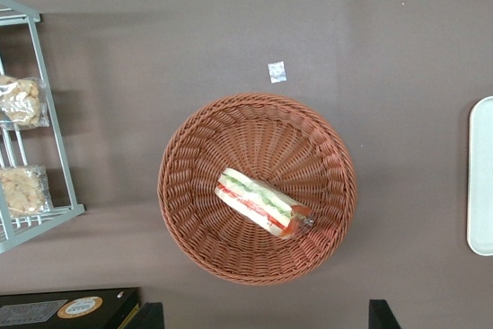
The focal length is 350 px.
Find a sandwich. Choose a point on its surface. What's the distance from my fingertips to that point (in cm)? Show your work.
Where the fingertips would meet: at (264, 290), depth ≈ 16.3 cm
Sandwich: at (262, 203), depth ≈ 47.8 cm
Ahead = object depth − fingertip depth = 47.8 − 16.3 = 31.5 cm
Right of the fingertips ≈ -2.5 cm
Down from the fingertips ≈ -1.8 cm
Total distance = √(ahead² + right² + down²) = √(31.5² + (-2.5)² + (-1.8)²) = 31.7 cm
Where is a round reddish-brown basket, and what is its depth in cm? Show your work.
Pixel: (269, 128)
Opposite edges: (157, 189), (356, 189)
Apparent span = 356 − 157 = 199 px
True span ≈ 29.6 cm
Distance from the camera = focal length × true span / apparent span = 350 × 29.6 / 199 = 52.1 cm
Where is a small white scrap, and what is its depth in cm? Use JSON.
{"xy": [277, 71], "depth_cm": 54.3}
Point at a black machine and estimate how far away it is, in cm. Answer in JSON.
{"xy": [64, 312], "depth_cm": 53.2}
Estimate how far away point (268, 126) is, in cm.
54.4
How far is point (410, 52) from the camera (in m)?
0.539
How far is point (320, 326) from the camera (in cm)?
61.9
